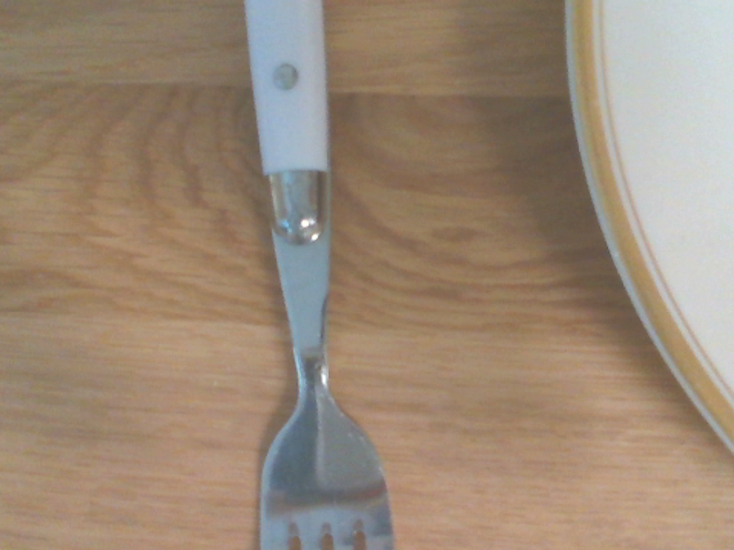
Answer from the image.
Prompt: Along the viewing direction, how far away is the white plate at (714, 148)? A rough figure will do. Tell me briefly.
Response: Estimated at 7 inches.

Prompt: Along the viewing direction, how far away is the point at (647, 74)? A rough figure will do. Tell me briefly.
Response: Estimated at 7 inches.

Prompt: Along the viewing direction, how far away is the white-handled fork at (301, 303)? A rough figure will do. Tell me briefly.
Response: Estimated at 7 inches.

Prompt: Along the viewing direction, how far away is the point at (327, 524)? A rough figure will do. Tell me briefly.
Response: Estimated at 7 inches.

